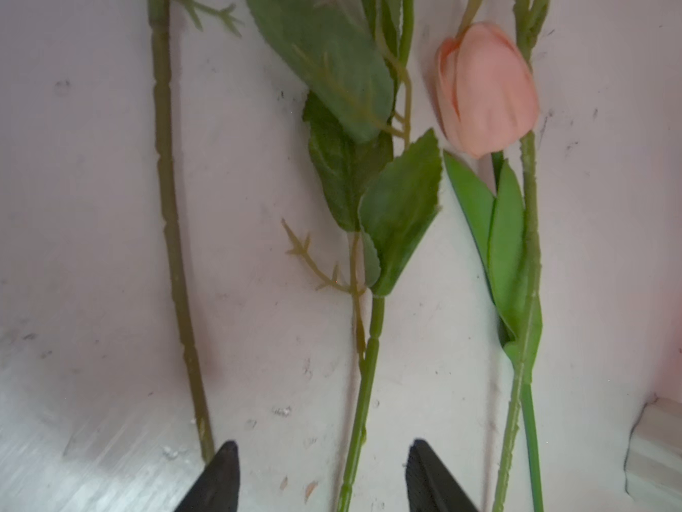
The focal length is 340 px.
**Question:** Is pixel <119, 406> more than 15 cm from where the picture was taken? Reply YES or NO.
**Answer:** NO.

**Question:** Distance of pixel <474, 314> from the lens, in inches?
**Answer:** 6.8 in.

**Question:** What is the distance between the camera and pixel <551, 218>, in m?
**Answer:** Approximately 0.199 m.

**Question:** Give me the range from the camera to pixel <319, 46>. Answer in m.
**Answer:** I'd say 0.095 m.

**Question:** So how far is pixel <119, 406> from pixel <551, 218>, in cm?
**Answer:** It's about 21.9 cm.

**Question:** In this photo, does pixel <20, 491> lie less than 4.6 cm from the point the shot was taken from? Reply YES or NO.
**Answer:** NO.

